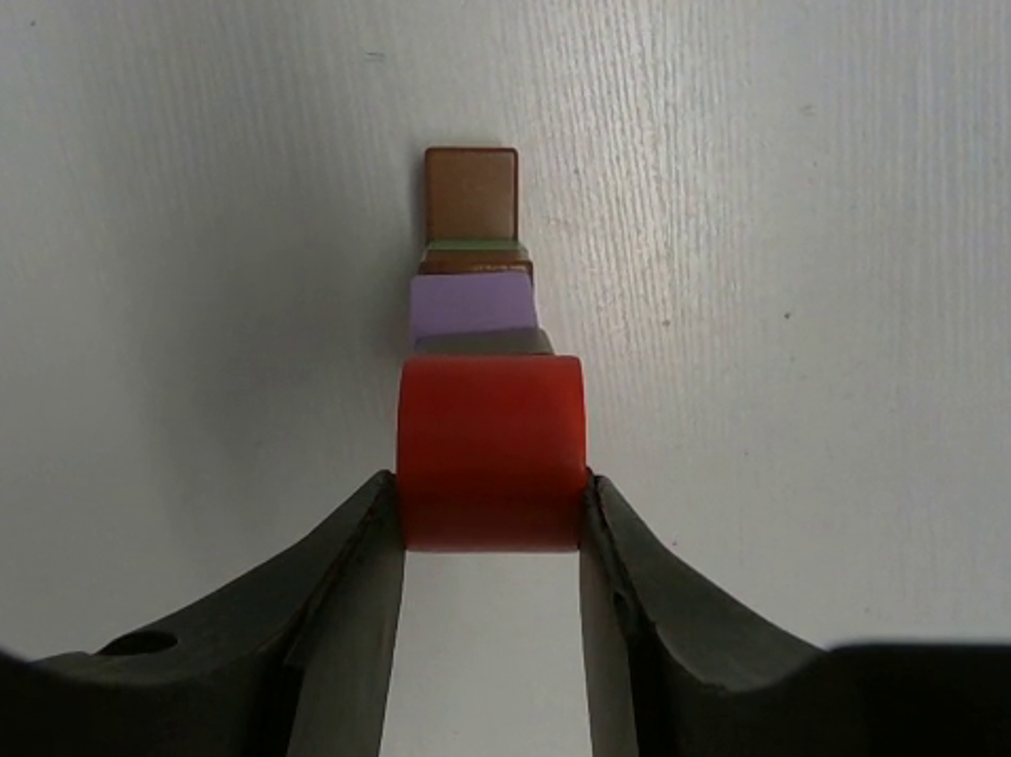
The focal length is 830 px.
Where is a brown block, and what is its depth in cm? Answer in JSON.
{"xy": [470, 182], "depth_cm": 27.9}
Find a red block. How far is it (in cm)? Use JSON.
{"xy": [493, 474], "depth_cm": 14.0}
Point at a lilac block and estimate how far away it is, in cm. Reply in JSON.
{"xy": [470, 301], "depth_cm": 20.4}
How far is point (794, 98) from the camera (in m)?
0.291
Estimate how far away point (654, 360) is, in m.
0.314
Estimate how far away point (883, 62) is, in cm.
28.9
